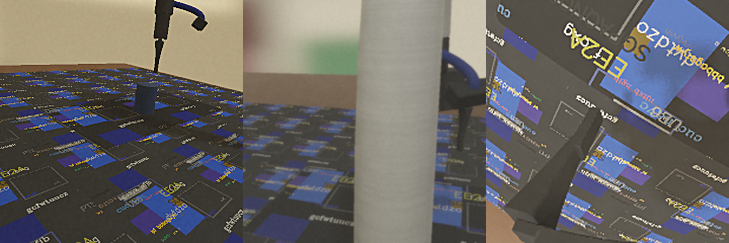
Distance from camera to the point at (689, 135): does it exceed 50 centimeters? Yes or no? no
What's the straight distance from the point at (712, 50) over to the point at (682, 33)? approximately 3.1 centimeters
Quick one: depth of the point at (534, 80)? approximately 28.5 centimeters
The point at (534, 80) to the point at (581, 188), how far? approximately 17.6 centimeters
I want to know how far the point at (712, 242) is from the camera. approximately 39.4 centimeters
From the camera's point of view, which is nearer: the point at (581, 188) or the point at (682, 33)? the point at (682, 33)
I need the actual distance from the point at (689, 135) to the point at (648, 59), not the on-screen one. approximately 9.4 centimeters
